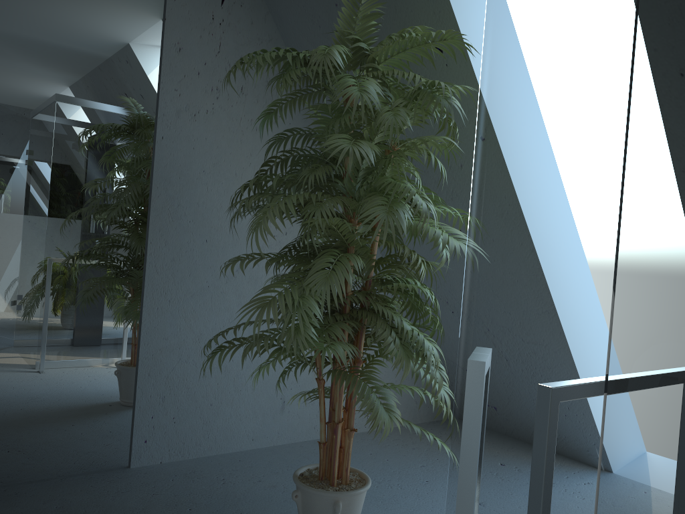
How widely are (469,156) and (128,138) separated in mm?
1537

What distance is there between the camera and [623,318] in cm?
44

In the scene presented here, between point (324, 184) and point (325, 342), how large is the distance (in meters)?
0.53

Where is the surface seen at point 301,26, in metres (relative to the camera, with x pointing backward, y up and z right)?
(-2.96, 1.15, -0.21)

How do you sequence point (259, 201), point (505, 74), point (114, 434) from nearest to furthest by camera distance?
point (505, 74), point (259, 201), point (114, 434)

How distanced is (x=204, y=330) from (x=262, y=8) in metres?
1.66

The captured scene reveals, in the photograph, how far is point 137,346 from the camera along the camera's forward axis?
9.04 ft

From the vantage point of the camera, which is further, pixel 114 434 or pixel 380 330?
pixel 114 434

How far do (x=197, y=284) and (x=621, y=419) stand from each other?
2627 millimetres

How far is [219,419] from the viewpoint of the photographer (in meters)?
3.01

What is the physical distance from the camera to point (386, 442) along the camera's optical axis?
3431mm

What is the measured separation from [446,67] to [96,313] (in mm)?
1854

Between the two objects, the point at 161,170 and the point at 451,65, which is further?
the point at 161,170

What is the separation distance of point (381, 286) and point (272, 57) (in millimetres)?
876

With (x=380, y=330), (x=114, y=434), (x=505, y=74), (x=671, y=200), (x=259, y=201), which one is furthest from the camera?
(x=114, y=434)

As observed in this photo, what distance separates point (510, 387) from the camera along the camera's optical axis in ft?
1.53

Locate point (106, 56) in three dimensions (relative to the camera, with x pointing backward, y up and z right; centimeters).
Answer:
(-261, 88, -104)

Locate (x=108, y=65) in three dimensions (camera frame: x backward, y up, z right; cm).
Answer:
(-261, 84, -103)

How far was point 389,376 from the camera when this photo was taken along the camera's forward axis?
3.71 m

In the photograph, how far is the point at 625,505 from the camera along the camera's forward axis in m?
0.44

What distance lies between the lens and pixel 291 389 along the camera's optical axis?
3271 mm

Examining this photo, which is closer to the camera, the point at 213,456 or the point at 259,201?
the point at 259,201

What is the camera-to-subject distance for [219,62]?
2.91 metres
